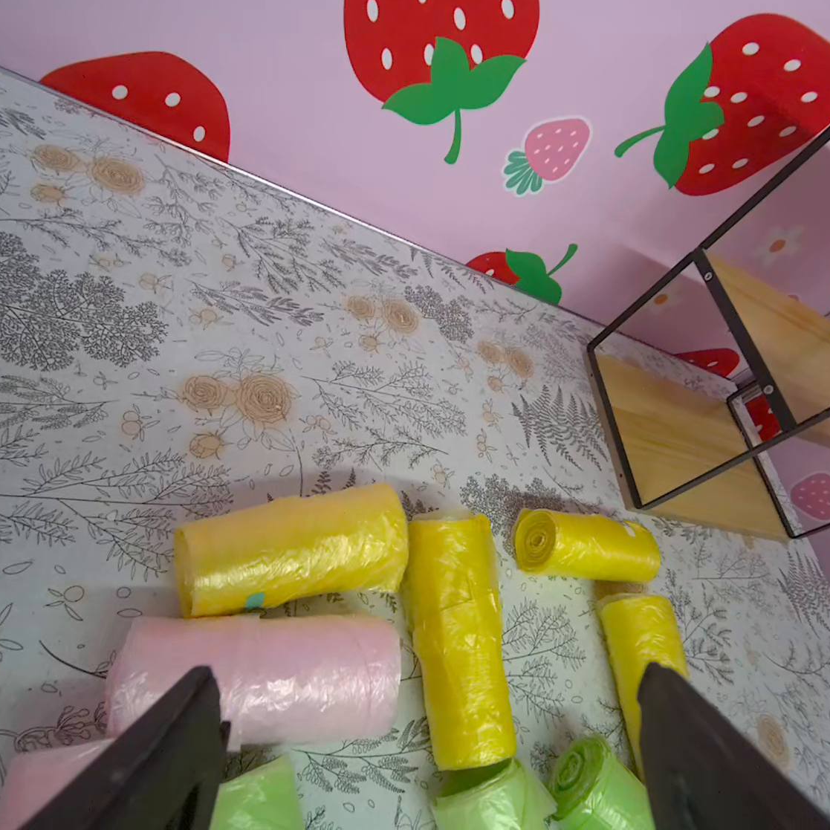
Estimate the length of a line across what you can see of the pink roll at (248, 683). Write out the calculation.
Real size: about 13.7 cm
Edges: (106, 683), (400, 683)
Size in the image = 400 - 106 = 294 px
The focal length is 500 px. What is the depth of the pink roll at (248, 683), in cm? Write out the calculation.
Depth = focal length * real size / size in the image = 500 * 13.7 / 294 = 23.3 cm
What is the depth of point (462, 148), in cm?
50.3
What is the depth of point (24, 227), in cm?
34.8
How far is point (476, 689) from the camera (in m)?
0.290
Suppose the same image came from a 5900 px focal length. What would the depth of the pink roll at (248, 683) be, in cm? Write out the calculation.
Depth = focal length * real size / size in the image = 5900 * 13.7 / 294 = 274.9 cm
